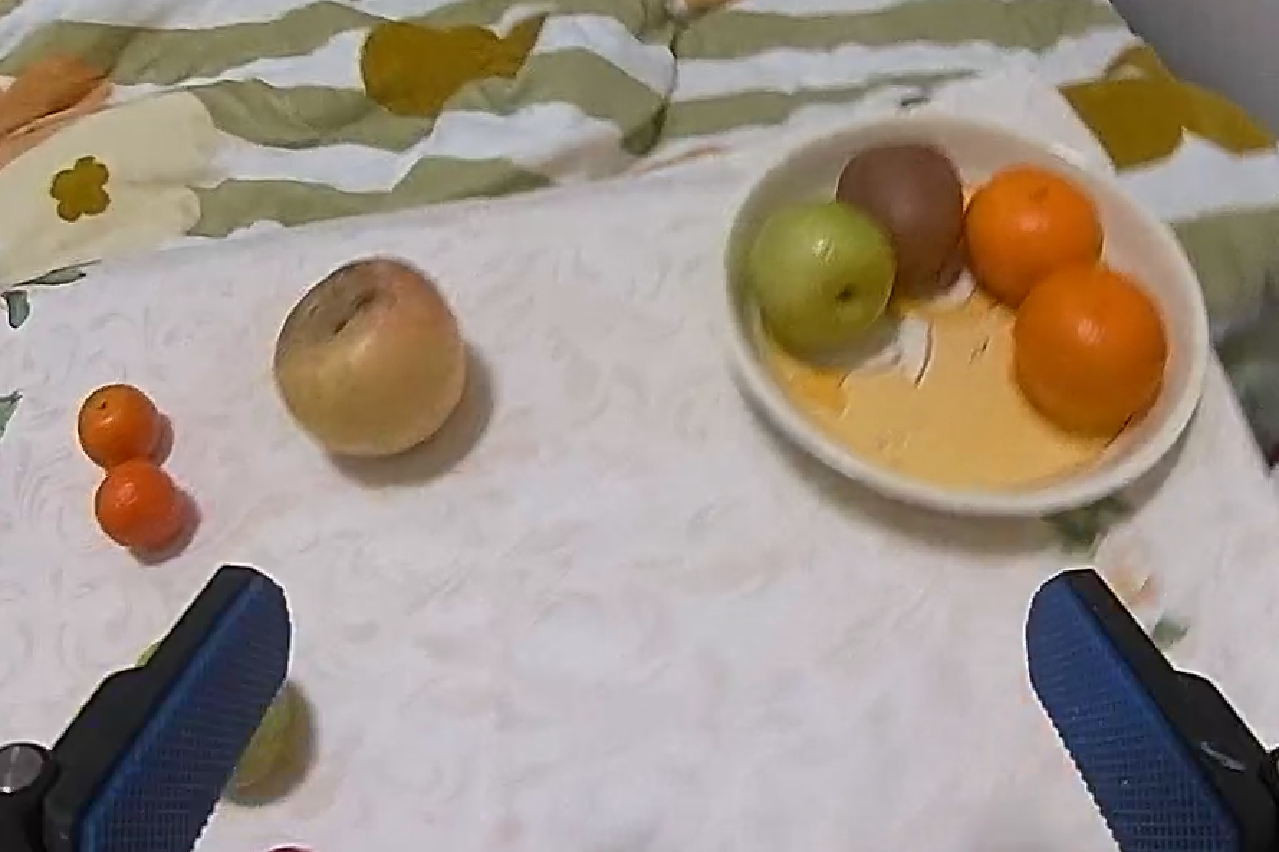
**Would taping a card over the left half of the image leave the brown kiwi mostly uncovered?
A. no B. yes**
B

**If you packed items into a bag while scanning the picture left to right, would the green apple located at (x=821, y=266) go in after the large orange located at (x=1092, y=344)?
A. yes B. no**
B

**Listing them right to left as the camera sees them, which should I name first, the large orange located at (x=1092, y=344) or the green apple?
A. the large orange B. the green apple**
A

